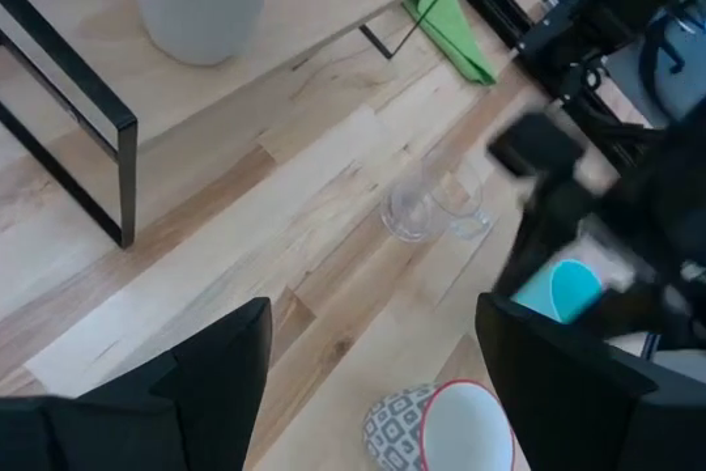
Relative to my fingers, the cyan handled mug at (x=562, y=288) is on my right.
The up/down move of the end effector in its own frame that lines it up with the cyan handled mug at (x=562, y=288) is 6.0 inches down.
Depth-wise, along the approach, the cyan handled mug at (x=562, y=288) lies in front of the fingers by 12.5 inches.
